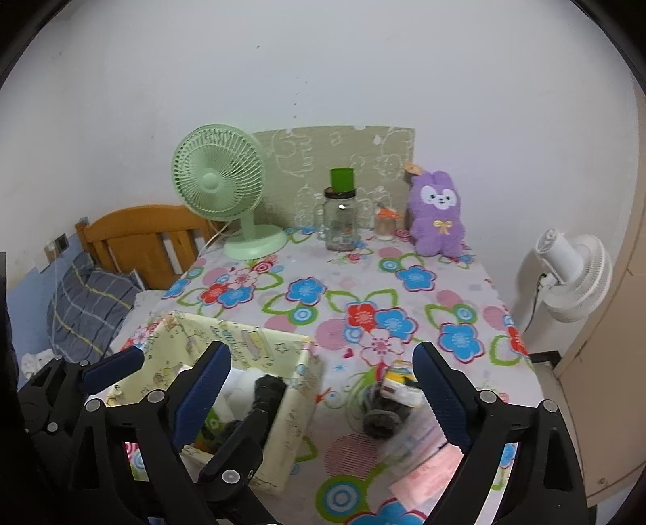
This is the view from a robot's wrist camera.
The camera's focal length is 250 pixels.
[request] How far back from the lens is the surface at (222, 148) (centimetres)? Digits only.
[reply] 39
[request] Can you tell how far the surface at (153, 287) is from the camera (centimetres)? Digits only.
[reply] 92
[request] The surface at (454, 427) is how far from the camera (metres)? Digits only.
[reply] 0.07
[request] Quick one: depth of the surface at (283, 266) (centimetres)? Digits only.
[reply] 54
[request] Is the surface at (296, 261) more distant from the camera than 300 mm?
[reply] yep
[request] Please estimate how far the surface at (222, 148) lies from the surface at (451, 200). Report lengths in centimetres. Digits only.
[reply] 51
